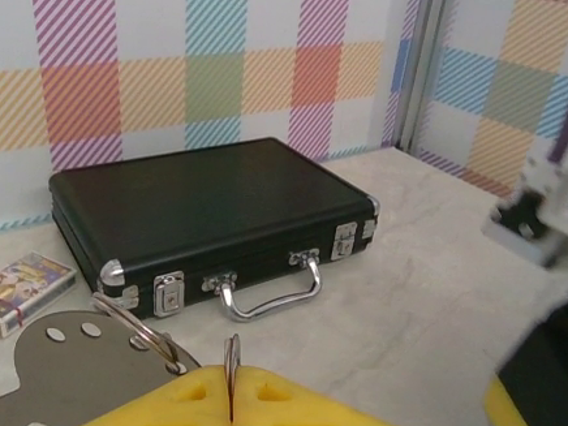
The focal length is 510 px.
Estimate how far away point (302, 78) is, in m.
0.748
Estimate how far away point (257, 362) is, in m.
0.413
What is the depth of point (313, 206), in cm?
51.4
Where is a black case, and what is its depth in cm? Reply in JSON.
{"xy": [201, 215], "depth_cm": 48.7}
